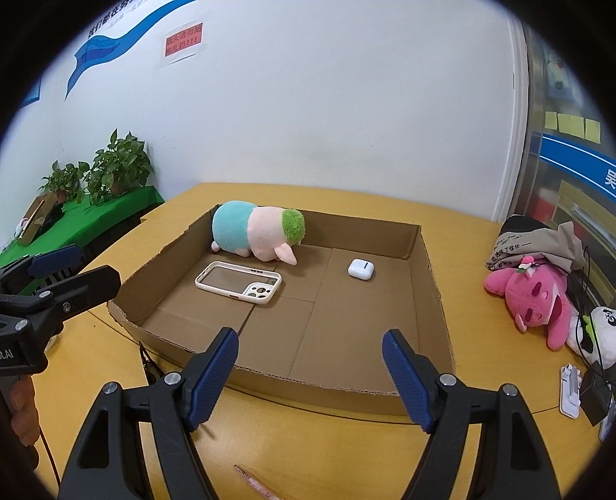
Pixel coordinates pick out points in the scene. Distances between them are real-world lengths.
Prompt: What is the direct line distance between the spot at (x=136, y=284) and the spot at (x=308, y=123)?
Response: 759mm

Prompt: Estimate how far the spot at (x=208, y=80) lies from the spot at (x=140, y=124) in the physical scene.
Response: 501mm

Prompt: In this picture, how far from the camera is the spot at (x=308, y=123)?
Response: 748mm

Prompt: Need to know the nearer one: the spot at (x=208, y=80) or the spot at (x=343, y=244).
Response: the spot at (x=343, y=244)

